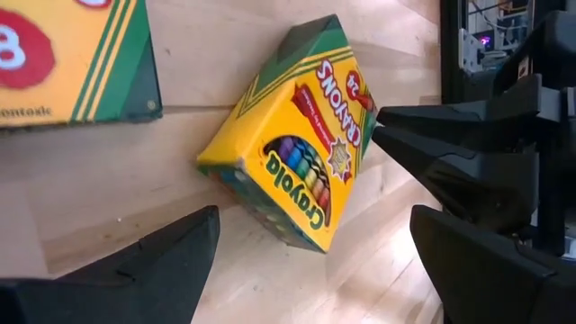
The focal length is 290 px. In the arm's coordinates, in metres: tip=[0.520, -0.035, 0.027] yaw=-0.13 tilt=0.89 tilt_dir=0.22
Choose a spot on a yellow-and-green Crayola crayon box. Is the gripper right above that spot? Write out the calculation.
Yellow-and-green Crayola crayon box: at (283, 154)
Spot straight below the gripper: (285, 209)
Error right in the image ≈ -0.001 m
Error up in the image ≈ 0.022 m
Image right, in the arm's axes = (cos(yaw), sin(yaw)) = (cos(-0.13), sin(-0.13)) = (0.992, -0.130)
Image up, in the arm's axes = (-sin(yaw), cos(yaw)) = (0.130, 0.992)
Move = error right × image right + error up × image up = -0.001 × (0.992, -0.130) + 0.022 × (0.130, 0.992) = (0.002, 0.022) m
New position = tip + move = (0.520, -0.035) + (0.002, 0.022) = (0.522, -0.013) m
Length of the move = √(0.002² + 0.022²) = 0.022 m
Lined up (within 0.02 m)? 0.022 ≥ 0.02, so no
